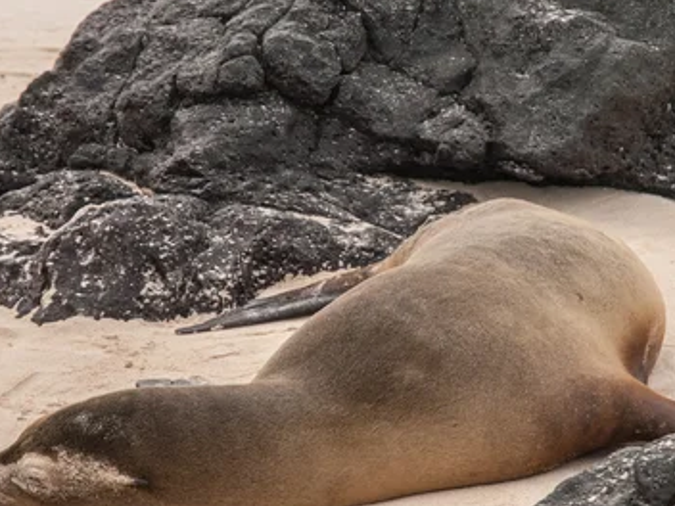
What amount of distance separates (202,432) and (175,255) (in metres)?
4.08

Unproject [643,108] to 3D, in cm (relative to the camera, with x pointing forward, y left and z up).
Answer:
(1327, -123, 58)

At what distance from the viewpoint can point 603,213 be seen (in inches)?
521

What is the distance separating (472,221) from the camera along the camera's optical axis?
1106 cm

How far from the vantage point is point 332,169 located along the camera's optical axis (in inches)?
531

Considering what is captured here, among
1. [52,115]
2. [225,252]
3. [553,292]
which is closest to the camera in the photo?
[553,292]

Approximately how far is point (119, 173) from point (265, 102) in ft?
2.63

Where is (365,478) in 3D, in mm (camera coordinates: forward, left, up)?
(8301, -70, -565)

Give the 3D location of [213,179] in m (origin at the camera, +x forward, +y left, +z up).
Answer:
(13.13, 0.49, 0.29)

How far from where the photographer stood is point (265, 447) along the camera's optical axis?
8.19 meters

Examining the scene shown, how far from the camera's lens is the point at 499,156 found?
1334cm

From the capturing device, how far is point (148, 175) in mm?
13541

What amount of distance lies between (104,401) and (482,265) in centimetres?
176

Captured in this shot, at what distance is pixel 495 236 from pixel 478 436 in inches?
67.5

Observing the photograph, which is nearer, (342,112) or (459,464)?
(459,464)

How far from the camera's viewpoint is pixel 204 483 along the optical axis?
809 cm

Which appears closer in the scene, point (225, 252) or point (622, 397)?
point (622, 397)

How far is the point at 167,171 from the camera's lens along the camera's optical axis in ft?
43.7

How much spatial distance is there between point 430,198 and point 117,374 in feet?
9.58

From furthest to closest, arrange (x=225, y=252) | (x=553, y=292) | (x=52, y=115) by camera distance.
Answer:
(x=52, y=115) > (x=225, y=252) > (x=553, y=292)

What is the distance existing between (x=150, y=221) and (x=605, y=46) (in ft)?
6.85

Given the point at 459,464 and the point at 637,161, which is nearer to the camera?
the point at 459,464

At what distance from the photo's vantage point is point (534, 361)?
29.2 ft
